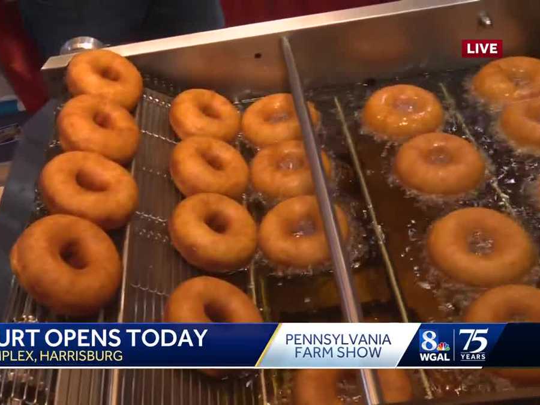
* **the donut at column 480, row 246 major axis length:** 9.5 centimetres.
